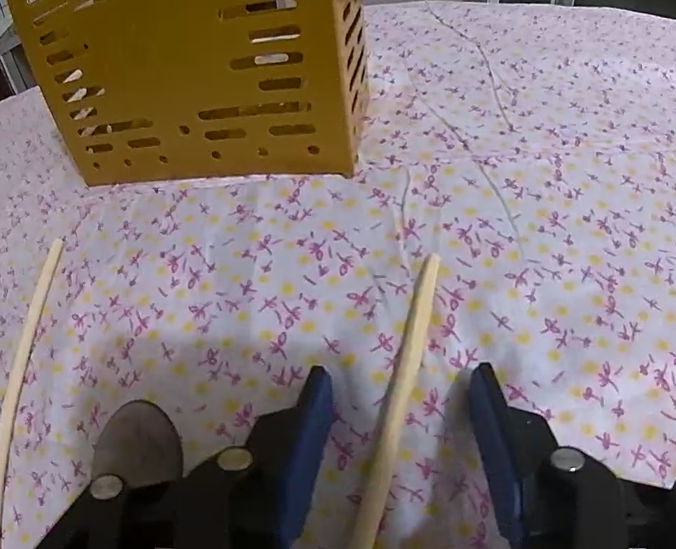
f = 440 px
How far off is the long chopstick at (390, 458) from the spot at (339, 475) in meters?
0.015 m.
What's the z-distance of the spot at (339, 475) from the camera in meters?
0.110 m.
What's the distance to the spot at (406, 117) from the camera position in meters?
0.205 m.
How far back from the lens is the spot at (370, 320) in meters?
0.138 m.
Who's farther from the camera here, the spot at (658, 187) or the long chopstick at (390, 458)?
The spot at (658, 187).
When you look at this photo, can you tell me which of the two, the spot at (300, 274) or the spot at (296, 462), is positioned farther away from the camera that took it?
The spot at (300, 274).
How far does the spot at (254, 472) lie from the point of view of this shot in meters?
0.076 m.
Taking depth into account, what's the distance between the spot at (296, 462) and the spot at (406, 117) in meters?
0.173 m.
